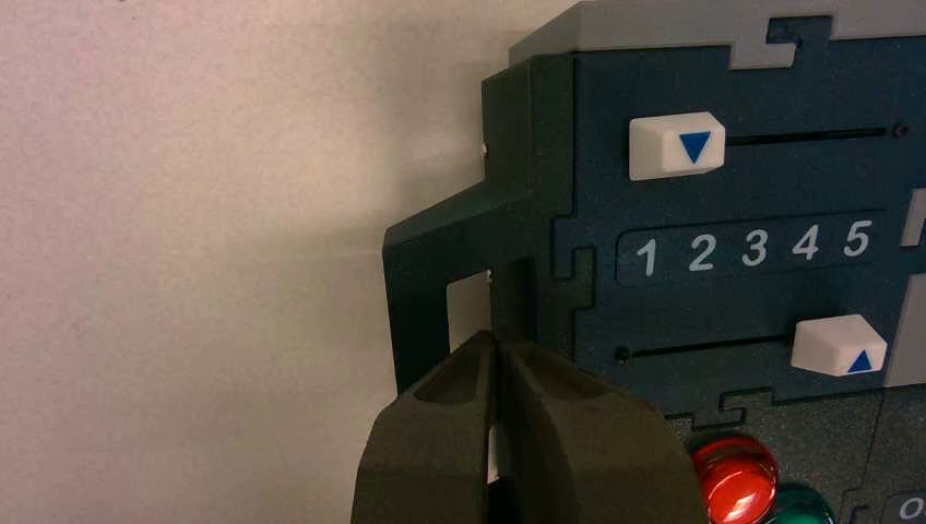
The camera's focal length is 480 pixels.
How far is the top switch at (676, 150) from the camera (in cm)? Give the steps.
Physical span ≈ 1.4 cm
Opposite edges: (673, 114), (679, 176)
Span in the image = √((679 - 673)² + (176 - 114)²) = 62 px
Distance = focal length × physical span / span in the image = 480 × 1.4 / 62 = 10.8 cm
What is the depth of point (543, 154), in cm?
11.0
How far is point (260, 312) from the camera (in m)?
0.177
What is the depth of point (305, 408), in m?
0.188
